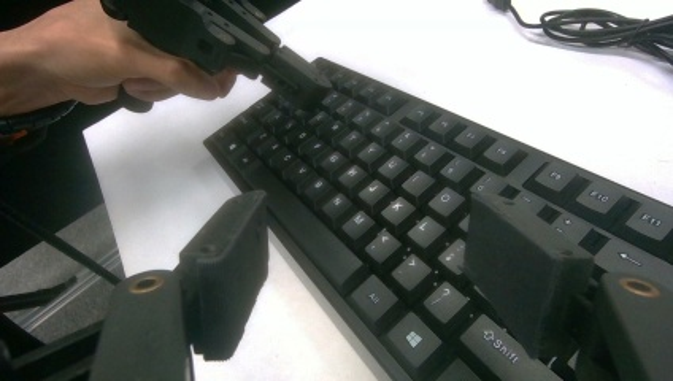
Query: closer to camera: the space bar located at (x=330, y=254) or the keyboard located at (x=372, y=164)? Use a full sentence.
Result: Between the keyboard located at (x=372, y=164) and the space bar located at (x=330, y=254), the nearer to the camera turns out to be the space bar.
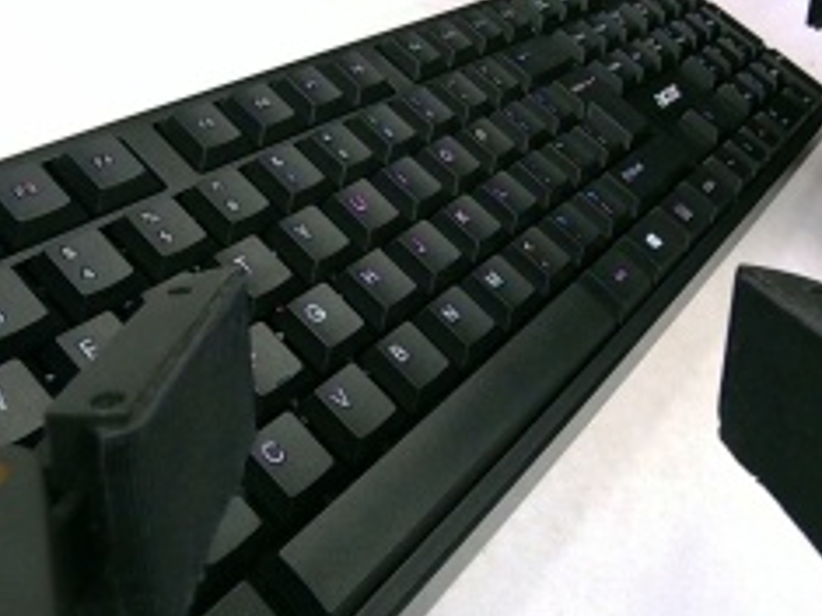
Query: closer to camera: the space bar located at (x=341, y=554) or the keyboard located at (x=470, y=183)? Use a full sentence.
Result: Between the keyboard located at (x=470, y=183) and the space bar located at (x=341, y=554), the nearer to the camera turns out to be the space bar.
